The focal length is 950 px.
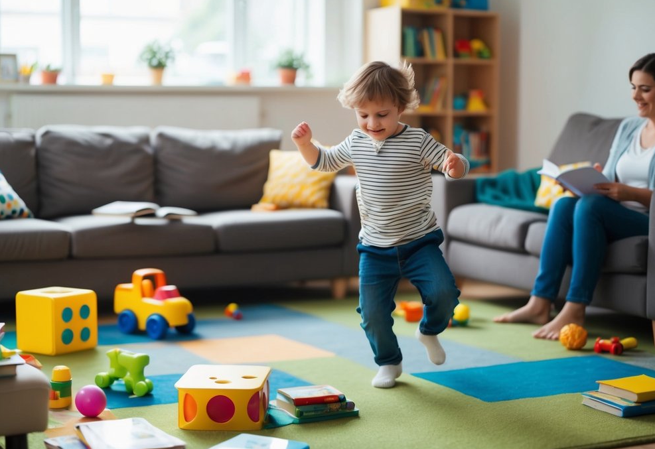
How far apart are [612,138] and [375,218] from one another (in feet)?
6.42

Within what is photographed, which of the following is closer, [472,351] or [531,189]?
[472,351]

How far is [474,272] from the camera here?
4.42 m

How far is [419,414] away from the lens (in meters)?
2.65

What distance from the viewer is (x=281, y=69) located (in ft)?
18.7

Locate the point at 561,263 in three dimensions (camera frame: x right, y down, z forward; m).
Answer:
(0.93, 0.16, 3.81)

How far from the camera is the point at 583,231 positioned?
3.63 meters

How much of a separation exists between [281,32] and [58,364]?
329 cm

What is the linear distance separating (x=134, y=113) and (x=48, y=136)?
0.81 meters

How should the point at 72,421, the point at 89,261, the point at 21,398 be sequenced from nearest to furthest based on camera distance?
the point at 21,398, the point at 72,421, the point at 89,261

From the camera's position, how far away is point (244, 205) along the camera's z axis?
16.0 feet

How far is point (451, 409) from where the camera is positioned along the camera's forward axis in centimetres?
271

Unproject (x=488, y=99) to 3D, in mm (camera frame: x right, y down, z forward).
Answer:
(1002, -775, 5927)

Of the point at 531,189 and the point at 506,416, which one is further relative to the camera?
the point at 531,189

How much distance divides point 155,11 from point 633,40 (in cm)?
270

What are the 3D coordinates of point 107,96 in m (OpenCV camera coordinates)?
(-1.21, -0.70, 5.22)

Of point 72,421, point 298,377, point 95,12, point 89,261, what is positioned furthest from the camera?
point 95,12

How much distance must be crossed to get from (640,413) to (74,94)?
3.57 meters

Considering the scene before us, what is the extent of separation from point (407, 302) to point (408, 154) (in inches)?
61.0

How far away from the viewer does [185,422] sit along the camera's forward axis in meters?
2.48

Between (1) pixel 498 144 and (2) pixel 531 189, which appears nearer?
(2) pixel 531 189

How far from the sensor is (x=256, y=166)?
4919 millimetres

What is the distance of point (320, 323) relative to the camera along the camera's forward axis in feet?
13.1
